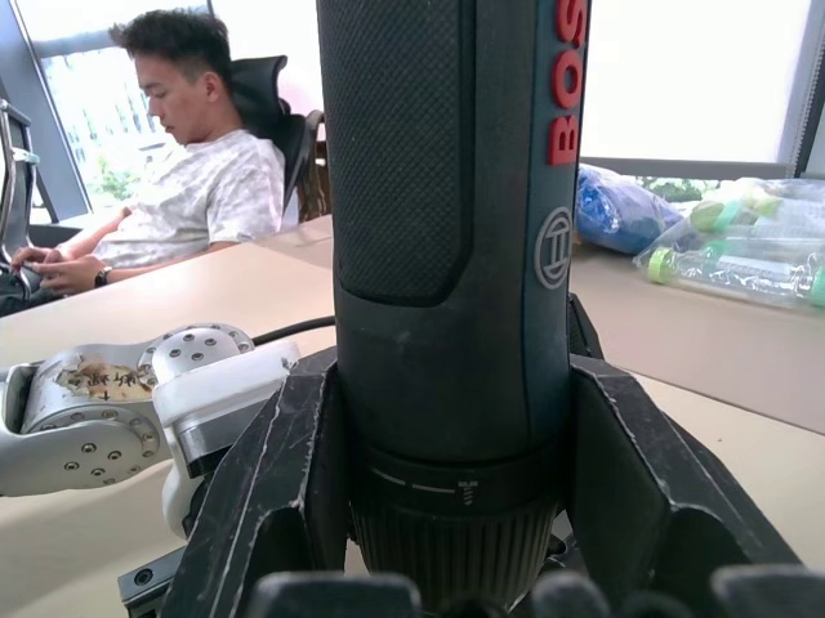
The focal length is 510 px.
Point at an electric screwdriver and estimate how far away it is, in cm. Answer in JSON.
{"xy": [454, 95], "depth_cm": 5.8}
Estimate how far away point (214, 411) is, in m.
0.151
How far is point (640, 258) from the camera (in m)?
0.513
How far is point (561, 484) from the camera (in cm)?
8.3
